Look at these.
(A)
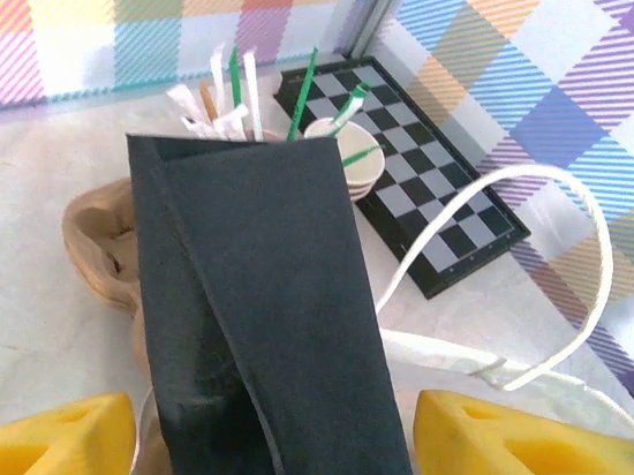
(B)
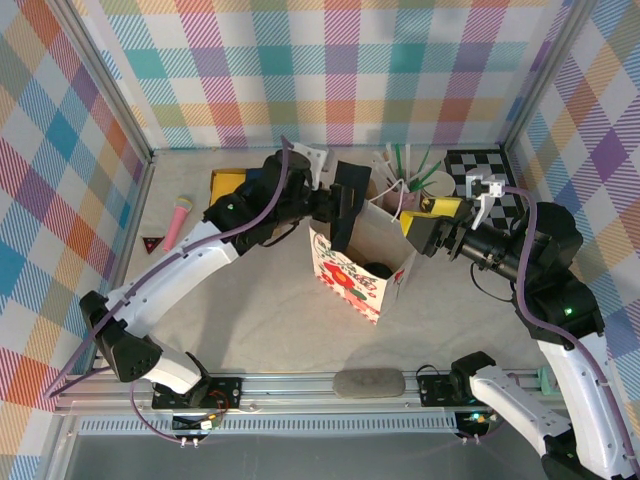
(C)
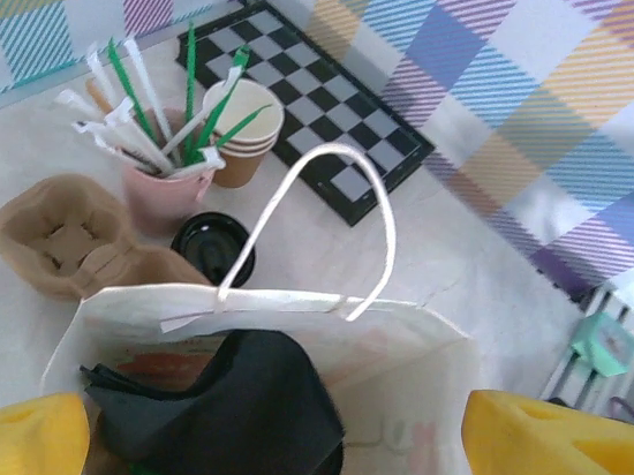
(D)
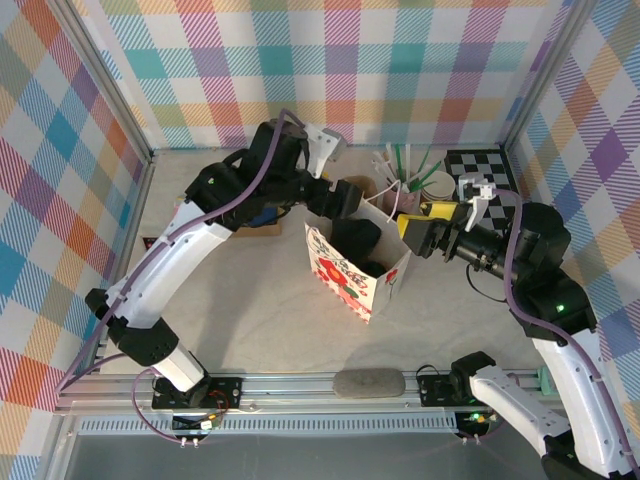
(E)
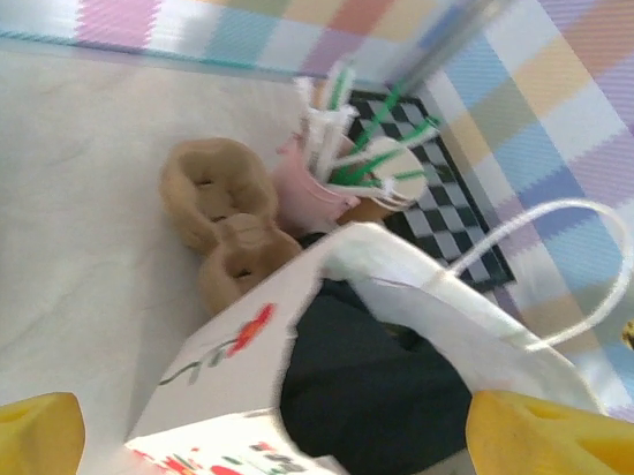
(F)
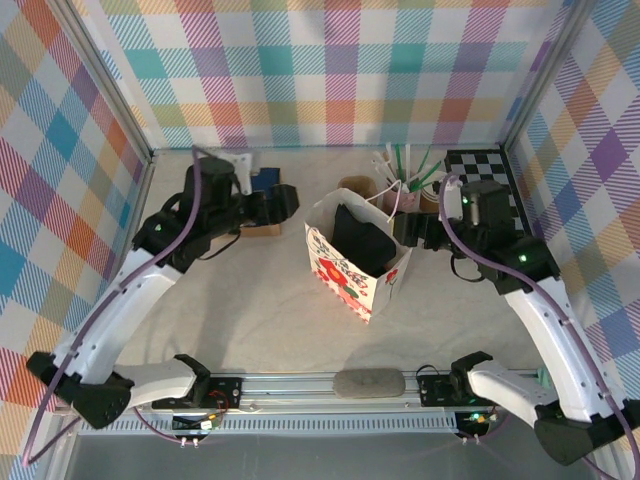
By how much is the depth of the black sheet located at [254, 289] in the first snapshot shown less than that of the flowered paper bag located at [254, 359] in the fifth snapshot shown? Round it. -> 10 cm.
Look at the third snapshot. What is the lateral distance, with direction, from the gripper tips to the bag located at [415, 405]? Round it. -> Right 10 cm.
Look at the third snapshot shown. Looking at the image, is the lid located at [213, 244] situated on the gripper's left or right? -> Left.
